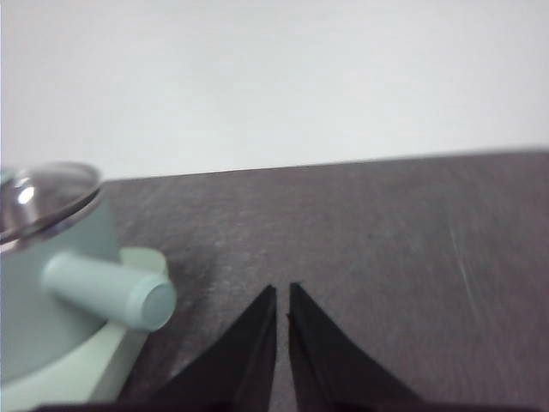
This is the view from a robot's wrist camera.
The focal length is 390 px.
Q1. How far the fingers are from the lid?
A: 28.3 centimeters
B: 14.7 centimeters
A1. A

